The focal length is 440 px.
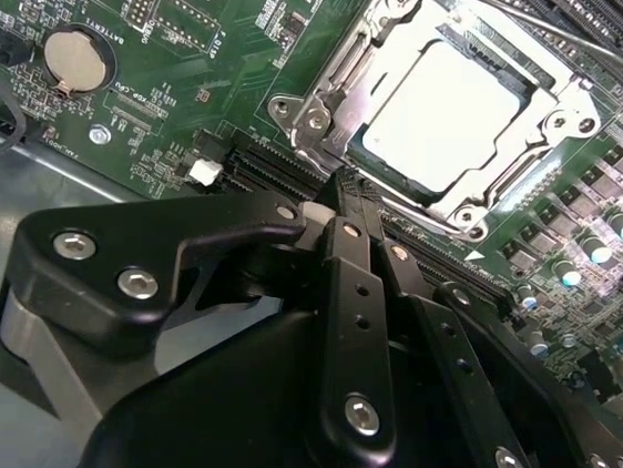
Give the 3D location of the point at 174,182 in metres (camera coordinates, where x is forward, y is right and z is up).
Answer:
(0.175, -0.054, 0.021)

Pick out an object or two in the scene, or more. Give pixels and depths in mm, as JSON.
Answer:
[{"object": "cpu cover", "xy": [558, 115], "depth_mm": 146}, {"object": "thin locking lever", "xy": [542, 23], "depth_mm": 135}, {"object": "coin battery", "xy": [77, 59], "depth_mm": 144}]

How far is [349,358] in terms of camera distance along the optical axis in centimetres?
7.2

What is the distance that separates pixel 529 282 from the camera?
19.5 centimetres

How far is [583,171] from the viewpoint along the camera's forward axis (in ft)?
0.537

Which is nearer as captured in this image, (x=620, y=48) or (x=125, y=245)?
(x=125, y=245)

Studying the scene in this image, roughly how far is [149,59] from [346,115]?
0.230 ft

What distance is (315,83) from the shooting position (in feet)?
0.485

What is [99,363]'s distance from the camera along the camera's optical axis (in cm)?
6.8

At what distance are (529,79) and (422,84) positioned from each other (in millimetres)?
35

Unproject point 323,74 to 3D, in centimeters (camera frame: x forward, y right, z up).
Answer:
(14.4, 0.4, 5.3)

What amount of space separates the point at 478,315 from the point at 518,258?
0.082m

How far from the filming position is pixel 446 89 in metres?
0.141

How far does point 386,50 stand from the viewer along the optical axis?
137 millimetres

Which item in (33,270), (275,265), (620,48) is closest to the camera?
(33,270)

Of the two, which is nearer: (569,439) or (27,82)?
(569,439)

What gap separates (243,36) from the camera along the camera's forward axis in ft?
0.470

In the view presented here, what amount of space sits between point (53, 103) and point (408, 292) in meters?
0.143
